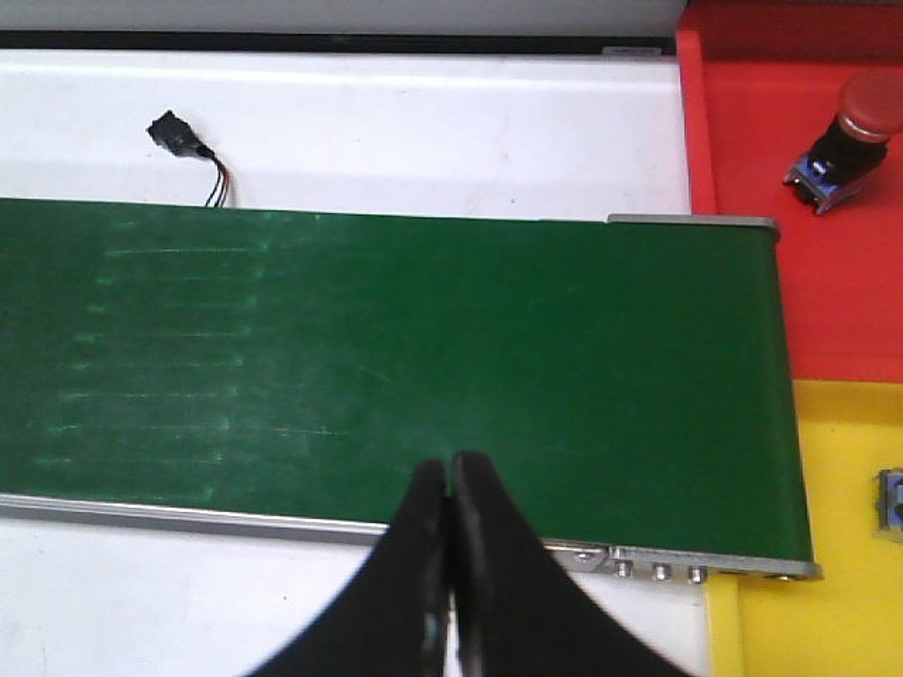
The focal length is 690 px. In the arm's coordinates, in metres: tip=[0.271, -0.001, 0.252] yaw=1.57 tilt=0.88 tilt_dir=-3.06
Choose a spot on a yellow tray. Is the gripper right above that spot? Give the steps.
Yellow tray: at (840, 614)
Spot straight below the gripper: (508, 622)
Offset right in the picture: about 0.145 m
Offset up in the picture: about 0.004 m
Picture right, in the arm's axes = (cos(yaw), sin(yaw)) = (cos(1.57), sin(1.57)) = (0.001, 1.000)
Picture up, in the arm's axes = (-sin(yaw), cos(yaw)) = (-1.000, 0.001)
Move = offset right * picture right + offset up * picture up = 0.145 * (0.001, 1.000) + 0.004 * (-1.000, 0.001) = (-0.004, 0.145) m
Target = tip + move = (0.271, -0.001) + (-0.004, 0.145) = (0.267, 0.144) m
Distance to move = sqrt((-0.004)^2 + 0.145^2) = 0.145 m
Lined up (within 0.02 m)? 0.145 >= 0.02, so no
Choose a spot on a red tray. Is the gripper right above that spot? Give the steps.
Red tray: at (748, 206)
Spot straight below the gripper: (508, 622)
Offset right in the picture: about 0.153 m
Offset up in the picture: about 0.222 m
Picture right, in the arm's axes = (cos(yaw), sin(yaw)) = (cos(1.57), sin(1.57)) = (0.001, 1.000)
Picture up, in the arm's axes = (-sin(yaw), cos(yaw)) = (-1.000, 0.001)
Move = offset right * picture right + offset up * picture up = 0.153 * (0.001, 1.000) + 0.222 * (-1.000, 0.001) = (-0.222, 0.153) m
Target = tip + move = (0.271, -0.001) + (-0.222, 0.153) = (0.049, 0.152) m
Distance to move = sqrt((-0.222)^2 + 0.153^2) = 0.270 m
Lined up (within 0.02 m)? 0.270 >= 0.02, so no
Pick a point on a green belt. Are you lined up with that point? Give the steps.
Green belt: at (395, 366)
Spot straight below the gripper: (508, 622)
Offset right in the picture: about -0.042 m
Offset up in the picture: about 0.105 m
Picture right, in the arm's axes = (cos(yaw), sin(yaw)) = (cos(1.57), sin(1.57)) = (0.001, 1.000)
Picture up, in the arm's axes = (-sin(yaw), cos(yaw)) = (-1.000, 0.001)
Move = offset right * picture right + offset up * picture up = -0.042 * (0.001, 1.000) + 0.105 * (-1.000, 0.001) = (-0.105, -0.042) m
Target = tip + move = (0.271, -0.001) + (-0.105, -0.042) = (0.166, -0.043) m
Distance to move = sqrt((-0.105)^2 + (-0.042)^2) = 0.113 m
Lined up (within 0.02 m)? 0.113 >= 0.02, so no
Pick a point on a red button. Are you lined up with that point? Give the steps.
Red button: at (847, 134)
Spot straight below the gripper: (508, 622)
Offset right in the picture: about 0.186 m
Offset up in the picture: about 0.219 m
Picture right, in the arm's axes = (cos(yaw), sin(yaw)) = (cos(1.57), sin(1.57)) = (0.001, 1.000)
Picture up, in the arm's axes = (-sin(yaw), cos(yaw)) = (-1.000, 0.001)
Move = offset right * picture right + offset up * picture up = 0.186 * (0.001, 1.000) + 0.219 * (-1.000, 0.001) = (-0.219, 0.186) m
Target = tip + move = (0.271, -0.001) + (-0.219, 0.186) = (0.052, 0.185) m
Distance to move = sqrt((-0.219)^2 + 0.186^2) = 0.287 m
Lined up (within 0.02 m)? 0.287 >= 0.02, so no
